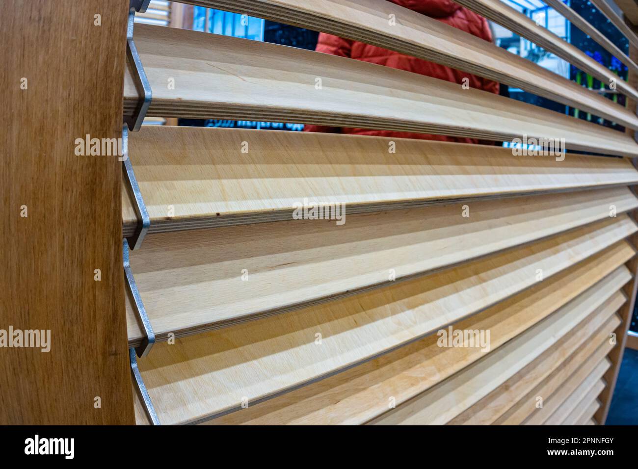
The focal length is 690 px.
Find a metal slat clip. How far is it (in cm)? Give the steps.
Pixel: (138, 307)
Edges: (124, 239), (147, 354)
Span in the image = sqrt((147 - 124)**2 + (354 - 239)**2) = 117 px
True span ~ 10.0 cm
Depth = focal length * true span / span in the image = 690 * 10.0 / 117 = 59.0 cm
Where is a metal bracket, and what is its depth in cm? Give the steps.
Pixel: (136, 195)
Edges: (124, 126), (141, 245)
Span in the image = sqrt((141 - 124)**2 + (245 - 126)**2) = 120 px
True span ~ 10.0 cm
Depth = focal length * true span / span in the image = 690 * 10.0 / 120 = 57.5 cm
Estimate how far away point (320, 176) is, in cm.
71.0
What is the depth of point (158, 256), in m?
0.626
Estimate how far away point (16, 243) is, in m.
0.534
